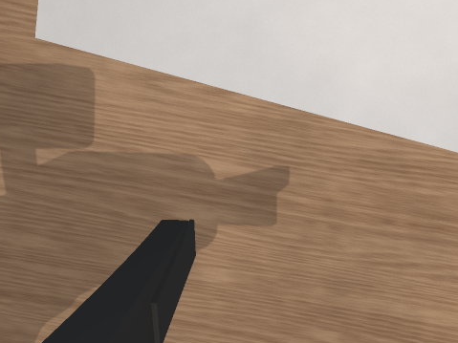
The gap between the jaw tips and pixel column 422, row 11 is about 0.137 m.
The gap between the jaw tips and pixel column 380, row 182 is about 0.127 m.
